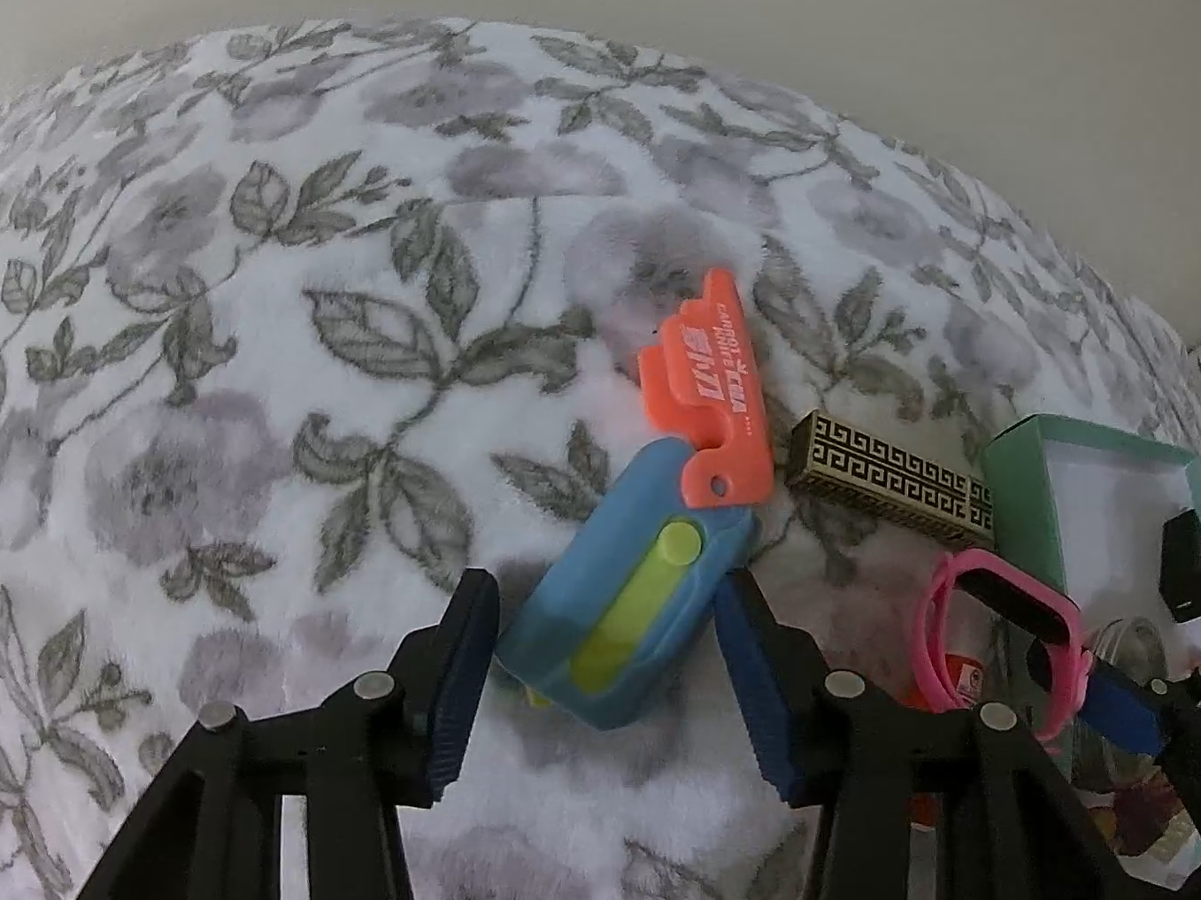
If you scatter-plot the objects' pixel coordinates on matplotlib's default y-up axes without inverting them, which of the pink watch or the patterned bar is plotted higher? the pink watch
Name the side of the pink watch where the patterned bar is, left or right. left
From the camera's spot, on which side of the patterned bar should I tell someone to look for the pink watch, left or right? right
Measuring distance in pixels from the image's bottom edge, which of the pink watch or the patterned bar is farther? the patterned bar
